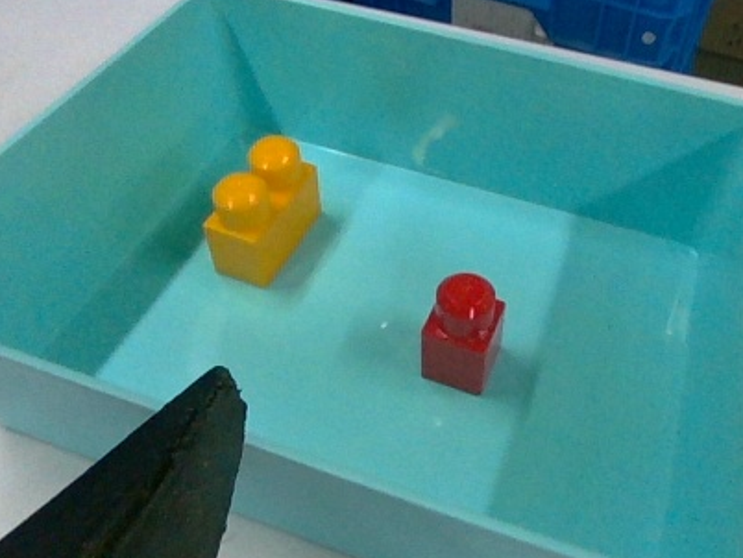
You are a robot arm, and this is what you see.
Need to know: does aligning with the red block require a leftward move of the jaws? (Y/N) -> Y
Need to know: does aligning with the blue box require a leftward move of the jaws? (Y/N) -> Y
To point directly at the blue box, which way does the arm need to shift in the wrist camera view, upward or downward? Tell me briefly. -> Nudge it down.
Tell me whether the jaws would still fall short of the blue box once pushed 100 mm along their axis. (Y/N) -> N
